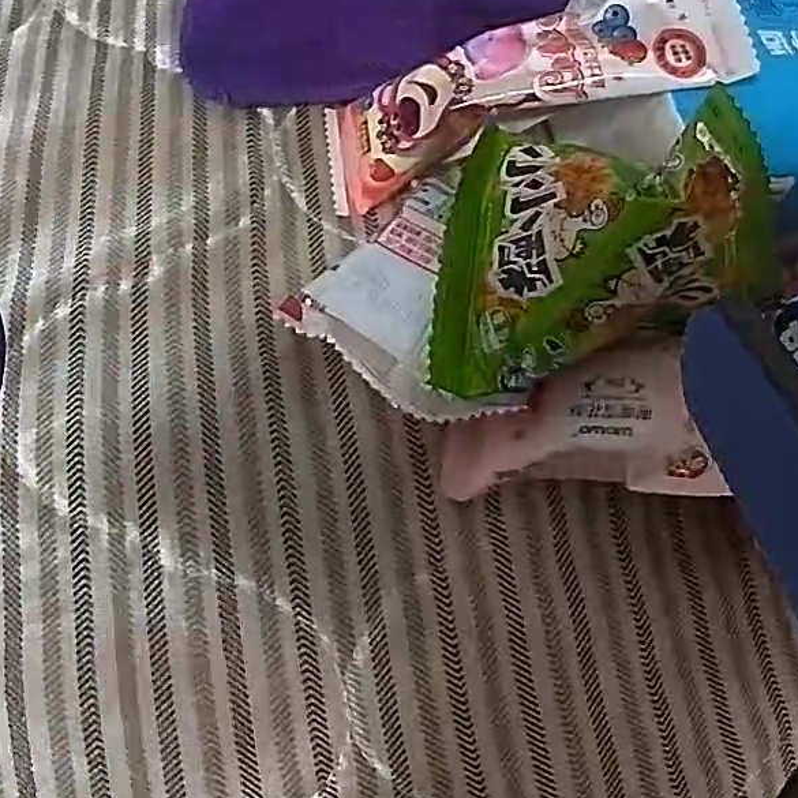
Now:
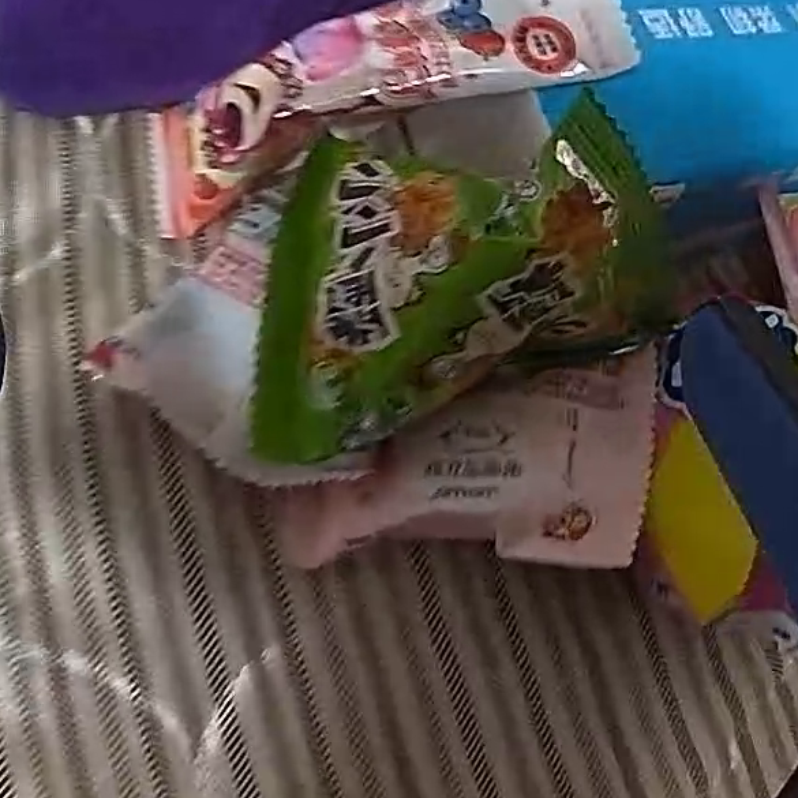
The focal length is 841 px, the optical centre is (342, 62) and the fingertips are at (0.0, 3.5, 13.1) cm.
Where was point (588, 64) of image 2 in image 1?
[716, 71]
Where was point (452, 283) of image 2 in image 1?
[608, 238]
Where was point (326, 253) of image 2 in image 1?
[498, 219]
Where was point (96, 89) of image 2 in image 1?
[278, 84]
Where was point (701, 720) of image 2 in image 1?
[787, 662]
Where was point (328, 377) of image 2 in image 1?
[496, 322]
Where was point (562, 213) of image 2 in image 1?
[700, 182]
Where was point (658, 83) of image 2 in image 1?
[772, 92]
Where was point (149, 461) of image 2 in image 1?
[325, 401]
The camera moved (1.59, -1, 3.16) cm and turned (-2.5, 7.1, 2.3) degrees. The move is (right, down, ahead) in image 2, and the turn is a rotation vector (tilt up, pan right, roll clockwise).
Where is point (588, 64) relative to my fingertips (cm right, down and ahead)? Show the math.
Match in image 1: (716, 71)
Lens distortion: large, but it mostly cancels out here
With the camera's turn undone = (716, 71) rotated by (2.5, -7.1, -2.3) degrees = (597, 22)
Parallax in y = 22 − 64 = -42 px
Pixels from centre = 22 − 62 = -40 px
Depth = (focal length × move down − pixels from centre × move ahead) / parallax = (841 × (-1) − (-40) × 3.16) / (-42) = (-841 − (-126.4)) / (-42) = -714.6 / (-42) = 17.0 cm
Right of the camera = (x − centre x) × depth / focal length = (588 − 342) × 17.0 / 841 = 5.0 cm
Down from the camera = (y − centre y) × depth / focal length = (64 − 62) × 17.0 / 841 = 0.0 cm
From the fingertips = (right, down, depth) − fingertips = (5.0, 0.0, 17.0) − (0.0, 3.5, 13.1) = (5.0, -3.5, 3.9) cm
Between the fingers? no
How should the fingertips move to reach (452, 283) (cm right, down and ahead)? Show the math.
Match in image 1: (608, 238)
Lens distortion: large, but it mostly cancels out here
With the camera's turn undone = (608, 238) rotated by (2.5, -7.1, -2.3) degrees = (501, 187)
Parallax in y = 187 − 283 = -96 px
Pixels from centre = 187 − 62 = 125 px
Depth = (focal length × move down − pixels from centre × move ahead) / parallax = (841 × (-1) − 125 × 3.16) / (-96) = (-841 − 395) / (-96) = -1236 / (-96) = 12.9 cm
Right of the camera = (x − centre x) × depth / focal length = (452 − 342) × 12.9 / 841 = 1.7 cm
Down from the camera = (y − centre y) × depth / focal length = (283 − 62) × 12.9 / 841 = 3.4 cm
From the fingertips = (right, down, depth) − fingertips = (1.7, 3.4, 12.9) − (0.0, 3.5, 13.1) = (1.7, -0.1, -0.2) cm
Between the fingers? yes
